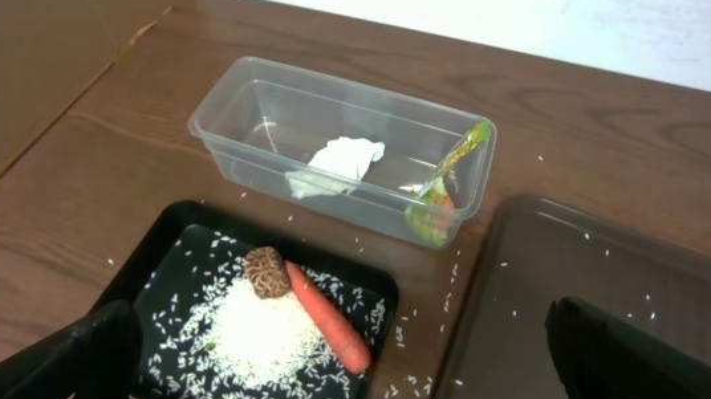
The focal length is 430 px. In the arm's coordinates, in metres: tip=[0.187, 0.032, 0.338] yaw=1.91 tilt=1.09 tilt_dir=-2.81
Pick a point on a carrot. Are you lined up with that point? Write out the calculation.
Carrot: at (350, 349)
Going straight down, the gripper lands: below the image
Error right in the image: about 0.009 m
Error up in the image: about 0.070 m
Image right, in the arm's axes = (cos(yaw), sin(yaw)) = (cos(1.91), sin(1.91)) = (-0.333, 0.943)
Image up, in the arm's axes = (-sin(yaw), cos(yaw)) = (-0.943, -0.333)
Move = error right * image right + error up * image up = 0.009 * (-0.333, 0.943) + 0.070 * (-0.943, -0.333) = (-0.069, -0.015) m
New position = tip + move = (0.187, 0.032) + (-0.069, -0.015) = (0.118, 0.017) m
Distance to move = sqrt((-0.069)^2 + (-0.015)^2) = 0.071 m
Lined up (within 0.02 m)? 0.071 >= 0.02, so no
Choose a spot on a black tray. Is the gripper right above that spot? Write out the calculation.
Black tray: at (189, 222)
Going straight down, the gripper lands: below the image
Error right in the image: about -0.177 m
Error up in the image: about 0.212 m
Image right, in the arm's axes = (cos(yaw), sin(yaw)) = (cos(1.91), sin(1.91)) = (-0.333, 0.943)
Image up, in the arm's axes = (-sin(yaw), cos(yaw)) = (-0.943, -0.333)
Move = error right * image right + error up * image up = -0.177 * (-0.333, 0.943) + 0.212 * (-0.943, -0.333) = (-0.141, -0.238) m
New position = tip + move = (0.187, 0.032) + (-0.141, -0.238) = (0.046, -0.206) m
Distance to move = sqrt((-0.141)^2 + (-0.238)^2) = 0.277 m
Lined up (within 0.02 m)? 0.277 >= 0.02, so no
